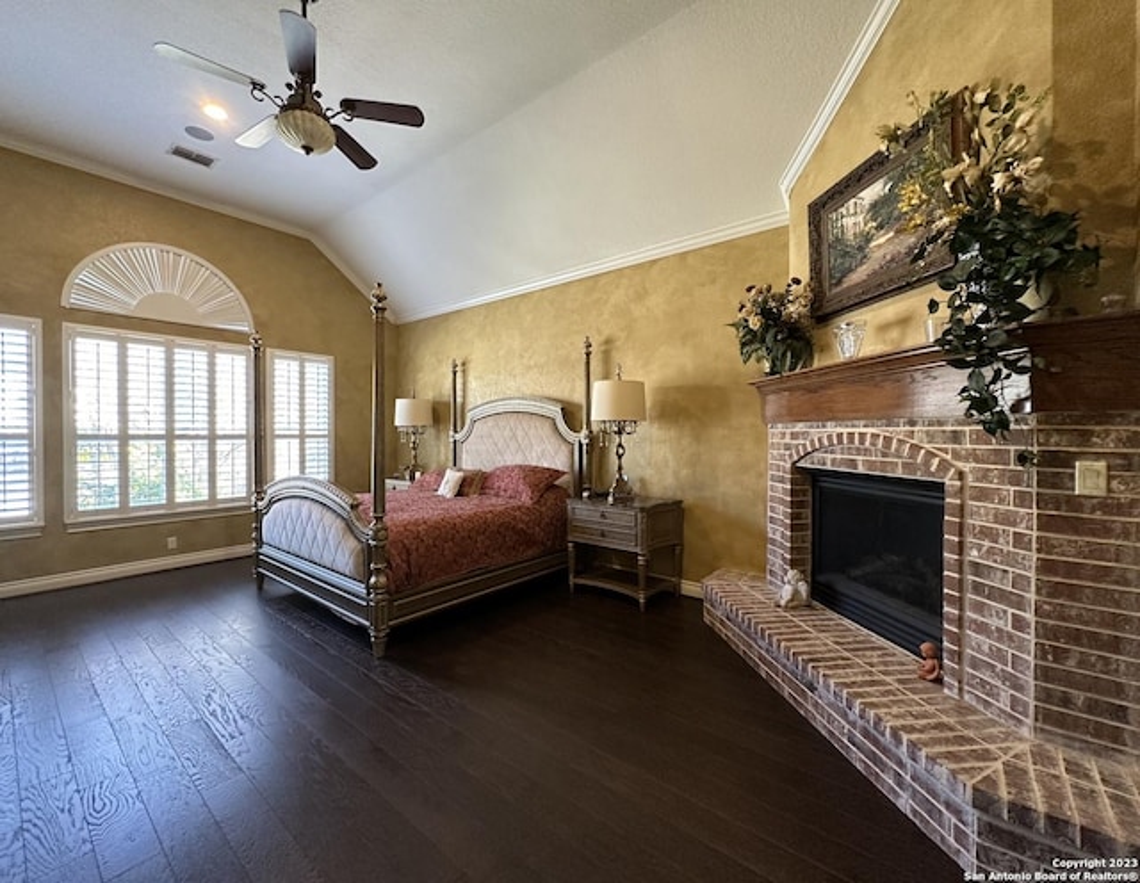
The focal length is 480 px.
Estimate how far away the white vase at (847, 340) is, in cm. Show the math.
Edge pixels: (849, 320), (849, 359)
True size ≈ 19.5 cm
Apparent size = 359 - 320 = 39 px
Depth = focal length * true size / apparent size = 480 * 19.5 / 39 = 240.0 cm
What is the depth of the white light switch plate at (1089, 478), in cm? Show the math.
Edge pixels: (1091, 460), (1091, 496)
True size ≈ 11.6 cm
Apparent size = 496 - 460 = 36 px
Depth = focal length * true size / apparent size = 480 * 11.6 / 36 = 154.7 cm
